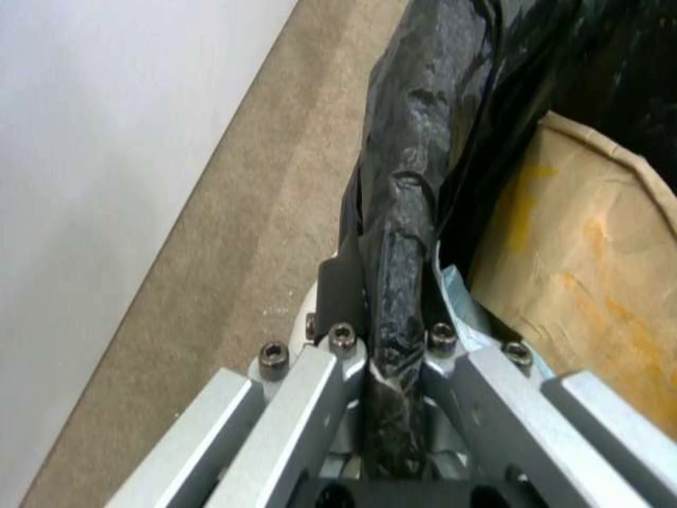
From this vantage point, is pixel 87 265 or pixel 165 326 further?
pixel 165 326

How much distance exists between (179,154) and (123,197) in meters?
0.12

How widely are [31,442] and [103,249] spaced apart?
0.19 metres

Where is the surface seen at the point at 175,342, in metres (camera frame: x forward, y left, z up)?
(0.520, 0.246, -0.099)

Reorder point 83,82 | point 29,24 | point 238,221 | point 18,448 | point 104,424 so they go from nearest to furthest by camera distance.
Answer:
1. point 29,24
2. point 83,82
3. point 18,448
4. point 104,424
5. point 238,221

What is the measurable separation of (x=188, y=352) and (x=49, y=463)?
7.36 inches

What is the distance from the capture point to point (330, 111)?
777mm

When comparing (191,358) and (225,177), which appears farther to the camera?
(225,177)

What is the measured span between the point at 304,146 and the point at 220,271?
269mm

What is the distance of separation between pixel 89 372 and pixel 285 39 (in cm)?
67.8

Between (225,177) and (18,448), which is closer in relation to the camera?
(18,448)

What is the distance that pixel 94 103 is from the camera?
348mm

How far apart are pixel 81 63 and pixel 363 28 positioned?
0.76 metres

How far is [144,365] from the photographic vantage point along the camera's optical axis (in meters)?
0.50

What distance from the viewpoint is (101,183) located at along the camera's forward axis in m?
0.40

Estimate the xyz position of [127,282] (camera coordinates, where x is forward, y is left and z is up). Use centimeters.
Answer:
(50.3, 30.9, -3.0)

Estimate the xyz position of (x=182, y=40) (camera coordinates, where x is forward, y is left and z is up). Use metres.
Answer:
(0.458, 0.208, 0.215)

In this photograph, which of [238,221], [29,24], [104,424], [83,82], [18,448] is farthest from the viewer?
[238,221]

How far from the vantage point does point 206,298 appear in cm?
55.5

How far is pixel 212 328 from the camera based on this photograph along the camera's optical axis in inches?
21.16

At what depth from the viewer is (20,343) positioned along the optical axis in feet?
1.17

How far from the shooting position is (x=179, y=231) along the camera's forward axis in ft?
1.94

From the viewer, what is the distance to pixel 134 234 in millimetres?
489
